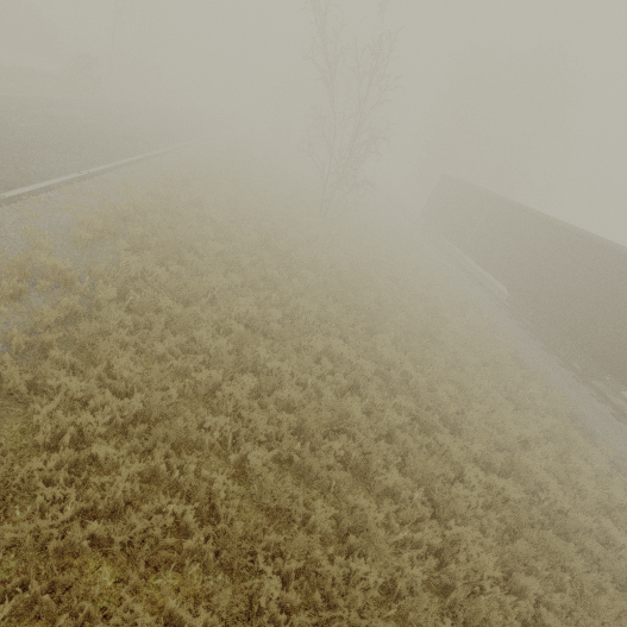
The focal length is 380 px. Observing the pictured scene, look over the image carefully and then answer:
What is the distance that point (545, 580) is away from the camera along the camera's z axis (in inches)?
276

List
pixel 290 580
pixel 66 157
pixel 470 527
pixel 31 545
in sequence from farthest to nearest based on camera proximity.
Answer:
1. pixel 66 157
2. pixel 470 527
3. pixel 290 580
4. pixel 31 545

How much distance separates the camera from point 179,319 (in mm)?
8347

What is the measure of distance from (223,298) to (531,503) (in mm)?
8709

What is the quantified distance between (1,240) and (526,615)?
40.5 ft

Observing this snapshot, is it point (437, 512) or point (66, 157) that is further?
point (66, 157)

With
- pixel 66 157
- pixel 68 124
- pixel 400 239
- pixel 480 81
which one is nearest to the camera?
pixel 66 157

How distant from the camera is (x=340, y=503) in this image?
21.5 feet

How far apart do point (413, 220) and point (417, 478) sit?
1265 inches

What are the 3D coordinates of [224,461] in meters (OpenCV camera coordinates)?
(-1.49, 2.43, 6.20)

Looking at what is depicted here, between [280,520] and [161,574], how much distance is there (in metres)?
1.91

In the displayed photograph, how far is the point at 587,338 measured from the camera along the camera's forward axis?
1534 centimetres

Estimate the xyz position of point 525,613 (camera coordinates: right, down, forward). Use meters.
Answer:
(3.20, 4.57, 6.05)

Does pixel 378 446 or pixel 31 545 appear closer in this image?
pixel 31 545

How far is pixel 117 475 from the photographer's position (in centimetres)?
497

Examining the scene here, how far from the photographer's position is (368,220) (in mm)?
28793

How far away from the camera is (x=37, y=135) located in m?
14.4

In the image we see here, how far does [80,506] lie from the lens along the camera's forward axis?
4482mm

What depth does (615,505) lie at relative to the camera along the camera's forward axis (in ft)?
31.1

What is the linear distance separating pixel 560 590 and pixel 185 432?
722 centimetres

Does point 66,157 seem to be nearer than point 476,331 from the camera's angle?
Yes

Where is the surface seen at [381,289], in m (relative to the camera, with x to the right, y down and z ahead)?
(2.71, -0.97, 15.76)
